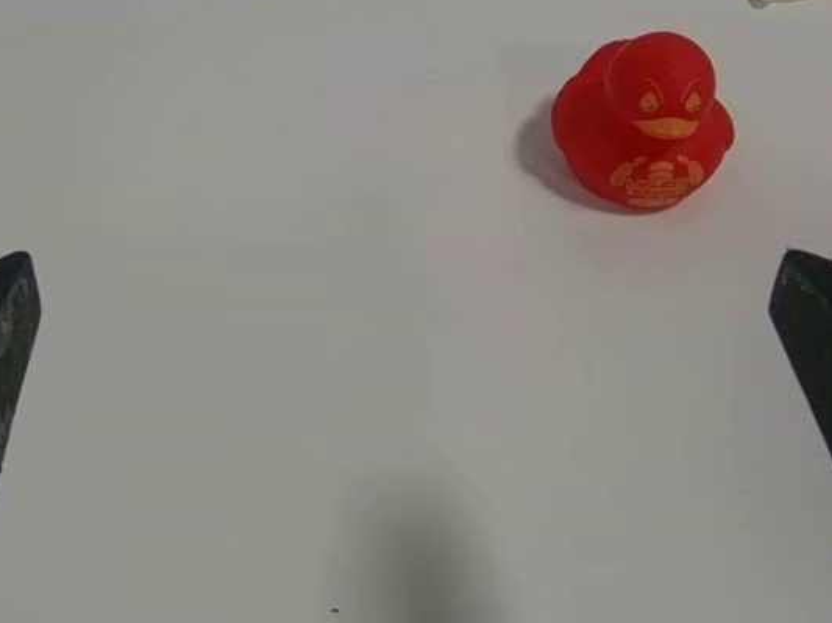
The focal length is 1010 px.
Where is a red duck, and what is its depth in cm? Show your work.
Location: (642, 124)
Edges: (596, 51), (694, 191)
Size in the image = √((694 − 596)² + (191 − 51)²) = 171 px
Real size ≈ 4.2 cm
Distance from the camera = focal length × real size ÷ size in the image = 1010 × 4.2 ÷ 171 = 24.8 cm
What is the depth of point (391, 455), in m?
0.208
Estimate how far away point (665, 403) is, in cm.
21.5
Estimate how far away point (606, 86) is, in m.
0.245
